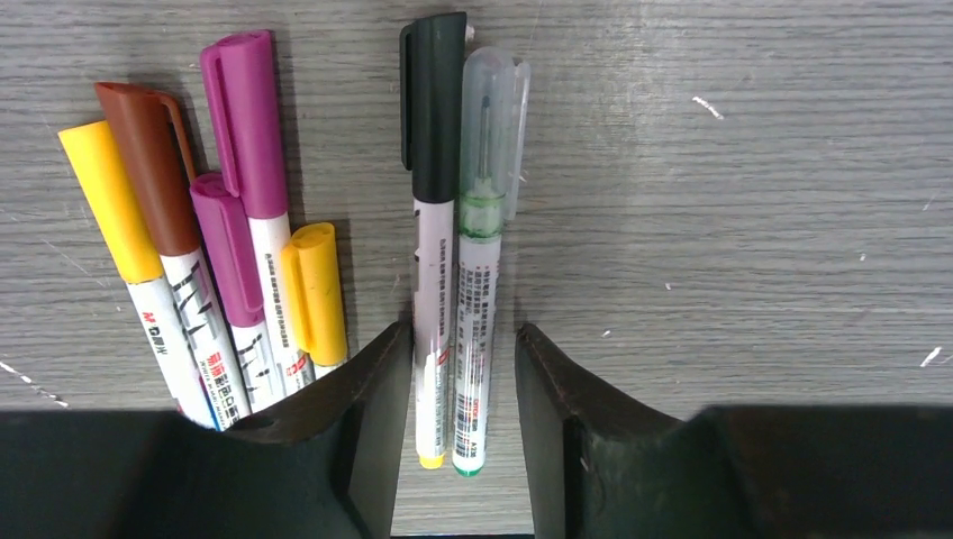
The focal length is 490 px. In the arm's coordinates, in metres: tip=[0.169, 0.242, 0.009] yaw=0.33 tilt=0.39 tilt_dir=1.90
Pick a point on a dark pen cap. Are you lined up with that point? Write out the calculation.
Dark pen cap: pixel (435, 34)
Where the gripper would land: (460, 334)
Error right in the picture ≈ -0.004 m
Error up in the picture ≈ 0.083 m
Picture right, in the arm's axes = (cos(yaw), sin(yaw)) = (cos(0.33), sin(0.33)) = (0.946, 0.324)
Picture up, in the arm's axes = (-sin(yaw), cos(yaw)) = (-0.324, 0.946)
Move = error right × picture right + error up × picture up = -0.004 × (0.946, 0.324) + 0.083 × (-0.324, 0.946) = (-0.031, 0.077) m
Goal = tip + move = (0.169, 0.242) + (-0.031, 0.077) = (0.138, 0.319) m
Length of the move = √((-0.031)² + 0.077²) = 0.083 m
Lined up (within 0.02 m)? 0.083 ≥ 0.02, so no
